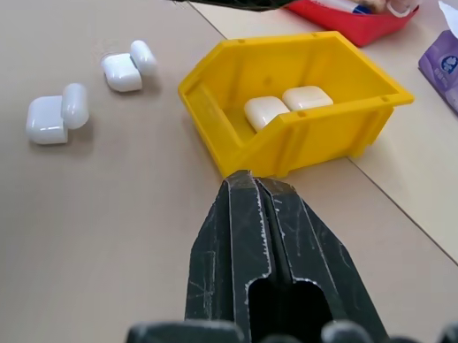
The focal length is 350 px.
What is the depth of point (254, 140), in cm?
25.2
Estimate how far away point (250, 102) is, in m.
0.34
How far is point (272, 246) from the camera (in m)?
0.06
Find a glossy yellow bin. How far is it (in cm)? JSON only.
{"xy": [241, 70], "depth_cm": 32.8}
